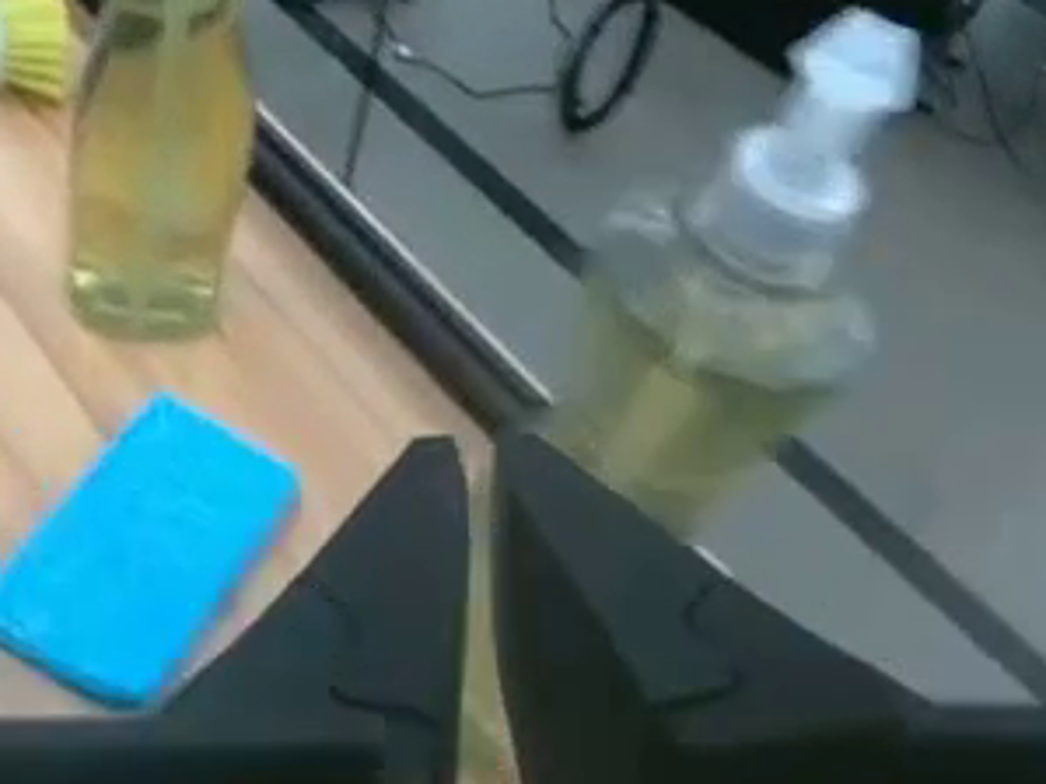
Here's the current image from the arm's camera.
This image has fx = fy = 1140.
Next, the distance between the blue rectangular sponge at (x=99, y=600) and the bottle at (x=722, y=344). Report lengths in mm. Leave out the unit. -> 218
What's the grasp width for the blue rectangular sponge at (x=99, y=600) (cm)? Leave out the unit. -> 6.2
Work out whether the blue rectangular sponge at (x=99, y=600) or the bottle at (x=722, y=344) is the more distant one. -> blue rectangular sponge
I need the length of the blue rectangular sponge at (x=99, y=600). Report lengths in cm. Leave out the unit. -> 10.3
